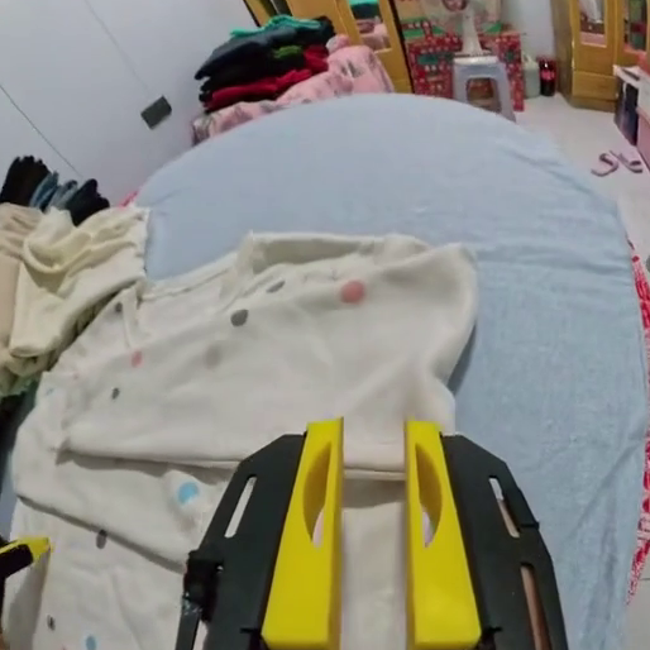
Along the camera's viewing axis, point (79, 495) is 27.9 centimeters out.
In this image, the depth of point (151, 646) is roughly 16.6 centimeters.
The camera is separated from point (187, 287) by 40.6 centimeters.
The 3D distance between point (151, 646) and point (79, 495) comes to 17.4 centimeters.
